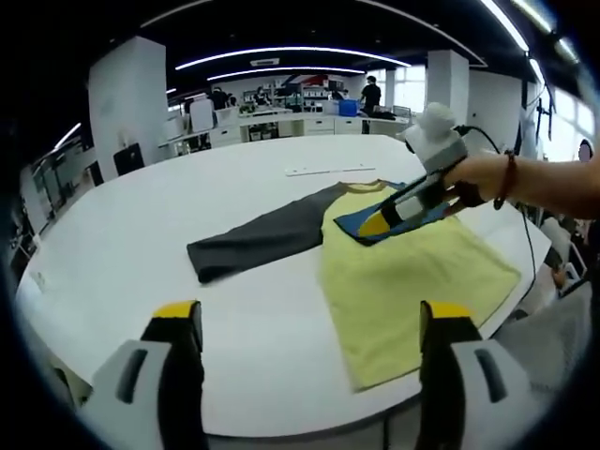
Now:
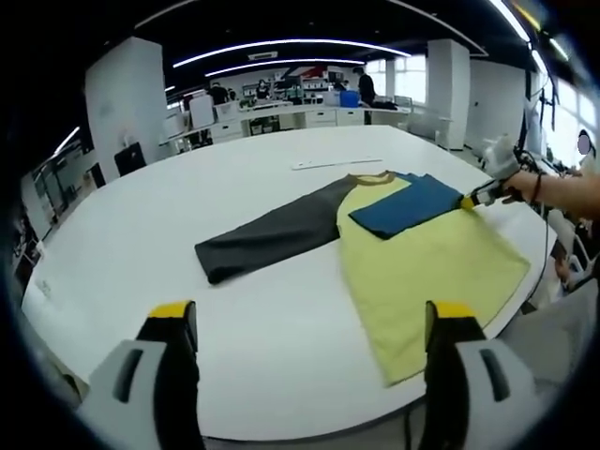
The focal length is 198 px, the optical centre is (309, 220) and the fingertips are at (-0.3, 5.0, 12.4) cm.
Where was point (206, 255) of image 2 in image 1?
[198, 255]
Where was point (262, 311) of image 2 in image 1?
[248, 310]
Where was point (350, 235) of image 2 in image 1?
[332, 240]
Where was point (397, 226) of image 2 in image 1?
[381, 233]
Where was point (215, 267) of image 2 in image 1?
[205, 266]
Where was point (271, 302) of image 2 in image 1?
[256, 302]
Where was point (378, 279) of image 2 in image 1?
[357, 284]
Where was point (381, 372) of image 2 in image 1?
[351, 377]
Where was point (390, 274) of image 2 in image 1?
[370, 279]
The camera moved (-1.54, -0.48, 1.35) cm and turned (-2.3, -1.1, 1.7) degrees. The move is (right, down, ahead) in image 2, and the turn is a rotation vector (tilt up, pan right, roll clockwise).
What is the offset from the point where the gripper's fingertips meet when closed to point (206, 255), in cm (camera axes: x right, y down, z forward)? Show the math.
Same point in image 1: (198, 255)
Lens distortion: too large to triangulate
Estimated depth: about 28.7 cm
Right of the camera: about -16.6 cm
Down from the camera: about 5.6 cm
Offset = (right, down, depth) - fingertips = (-16.6, 5.6, 28.7) - (-0.3, 5.0, 12.4) = (-16.3, 0.6, 16.3) cm
Would the fingertips close on that exact spot? no
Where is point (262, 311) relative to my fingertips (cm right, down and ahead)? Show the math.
Same point in image 1: (248, 310)
Lens distortion: too large to triangulate
Estimated depth: about 22.4 cm
Right of the camera: about -5.8 cm
Down from the camera: about 11.3 cm
Offset = (right, down, depth) - fingertips = (-5.8, 11.3, 22.4) - (-0.3, 5.0, 12.4) = (-5.5, 6.3, 10.0) cm
Would the fingertips close on that exact spot? no
